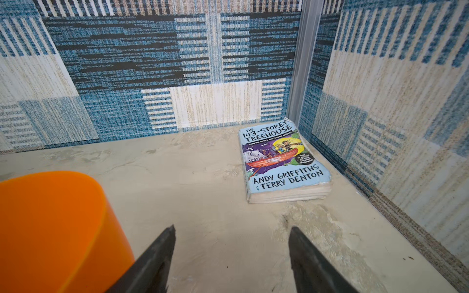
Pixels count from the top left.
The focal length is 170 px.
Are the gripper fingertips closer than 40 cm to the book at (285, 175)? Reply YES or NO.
YES.
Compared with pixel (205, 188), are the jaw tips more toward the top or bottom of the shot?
Bottom.
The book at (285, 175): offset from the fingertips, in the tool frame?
Right 9.3 cm; down 7.9 cm; forward 16.2 cm.
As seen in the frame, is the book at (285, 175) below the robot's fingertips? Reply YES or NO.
NO.
